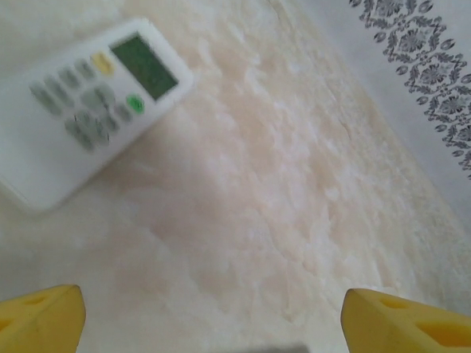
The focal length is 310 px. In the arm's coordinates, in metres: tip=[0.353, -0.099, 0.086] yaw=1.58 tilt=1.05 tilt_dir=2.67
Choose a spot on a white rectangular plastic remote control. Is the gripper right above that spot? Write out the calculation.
White rectangular plastic remote control: pixel (41, 130)
Spot straight below the gripper: (114, 310)
Error right in the image ≈ -0.050 m
Error up in the image ≈ 0.070 m
Image right, in the arm's axes = (cos(yaw), sin(yaw)) = (cos(1.58), sin(1.58)) = (-0.009, 1.000)
Image up, in the arm's axes = (-sin(yaw), cos(yaw)) = (-1.000, -0.009)
Move = error right · image right + error up · image up = -0.050 · (-0.009, 1.000) + 0.070 · (-1.000, -0.009) = (-0.070, -0.051) m
Goal = tip + move = (0.353, -0.099) + (-0.070, -0.051) = (0.283, -0.150) m
Length of the move = √((-0.070)² + (-0.051)²) = 0.087 m
Lined up (within 0.02 m)? 0.087 ≥ 0.02, so no
